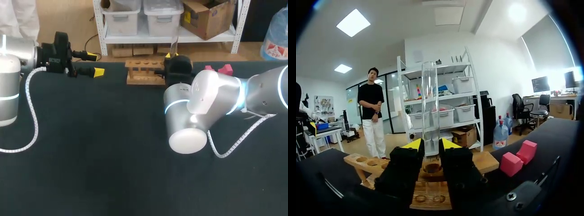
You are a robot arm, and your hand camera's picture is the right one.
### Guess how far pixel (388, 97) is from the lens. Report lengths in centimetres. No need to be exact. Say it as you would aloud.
Three hundred twenty-four centimetres.

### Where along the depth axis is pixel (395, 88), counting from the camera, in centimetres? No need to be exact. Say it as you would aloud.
Three hundred twenty centimetres.

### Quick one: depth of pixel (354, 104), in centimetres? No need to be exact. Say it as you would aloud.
Three hundred thirty-nine centimetres.

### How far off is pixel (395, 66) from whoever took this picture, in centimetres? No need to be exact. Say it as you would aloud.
Three hundred six centimetres.

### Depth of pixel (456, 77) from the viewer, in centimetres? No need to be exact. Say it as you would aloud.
One hundred thirty centimetres.

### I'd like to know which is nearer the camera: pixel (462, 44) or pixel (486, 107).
Pixel (486, 107).

